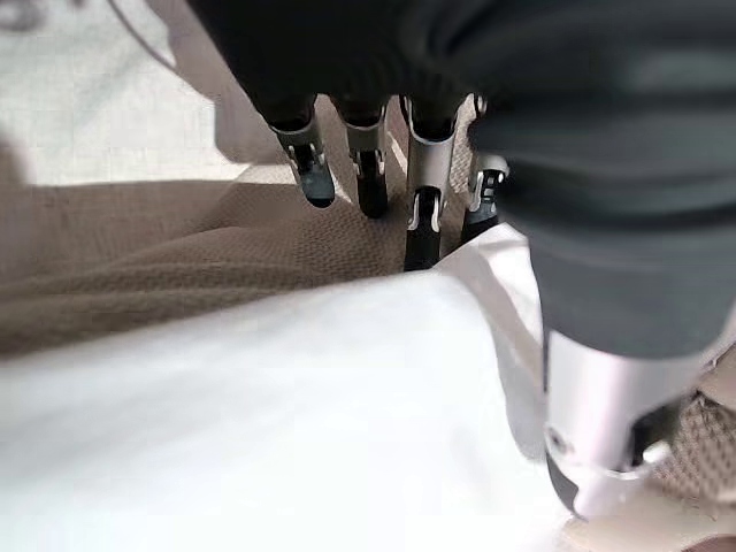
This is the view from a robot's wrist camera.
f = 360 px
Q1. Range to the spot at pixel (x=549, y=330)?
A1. 10.8 centimetres

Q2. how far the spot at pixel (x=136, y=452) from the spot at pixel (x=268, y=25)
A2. 13.2 centimetres

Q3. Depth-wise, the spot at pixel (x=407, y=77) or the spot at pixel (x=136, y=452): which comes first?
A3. the spot at pixel (x=407, y=77)

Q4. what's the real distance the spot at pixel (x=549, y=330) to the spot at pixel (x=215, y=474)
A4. 11.9 centimetres

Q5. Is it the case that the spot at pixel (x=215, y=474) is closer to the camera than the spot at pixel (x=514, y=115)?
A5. no

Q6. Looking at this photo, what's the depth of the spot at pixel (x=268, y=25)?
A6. 8.4 centimetres

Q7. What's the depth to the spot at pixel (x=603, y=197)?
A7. 7.3 centimetres

